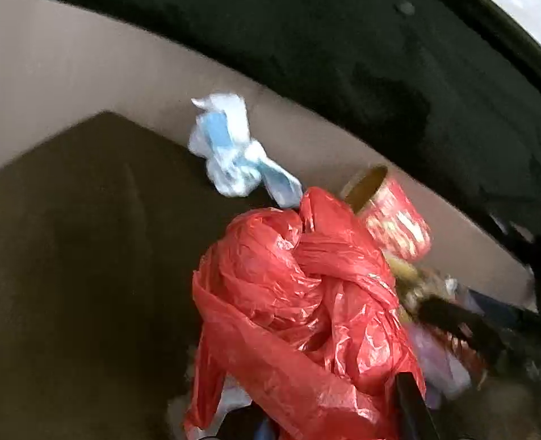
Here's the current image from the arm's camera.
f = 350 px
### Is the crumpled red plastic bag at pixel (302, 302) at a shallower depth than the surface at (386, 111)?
Yep

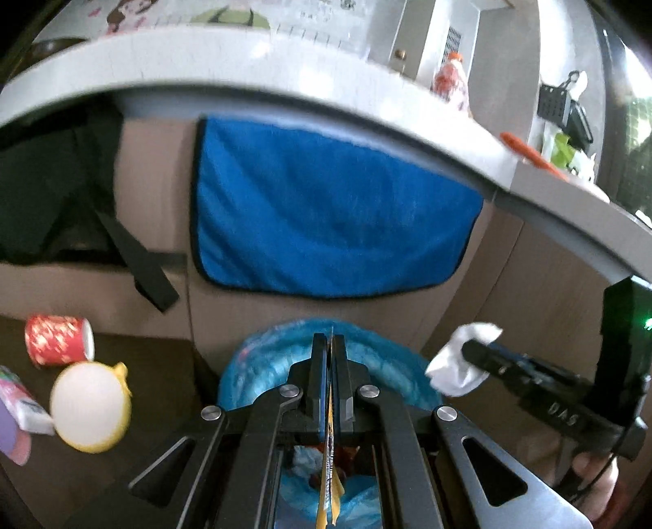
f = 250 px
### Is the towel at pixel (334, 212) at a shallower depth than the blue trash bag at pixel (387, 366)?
Yep

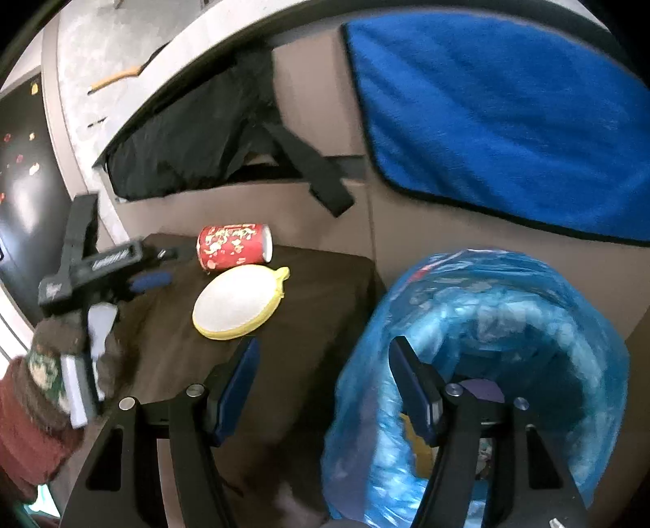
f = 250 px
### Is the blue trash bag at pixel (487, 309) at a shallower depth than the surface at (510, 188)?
Nope

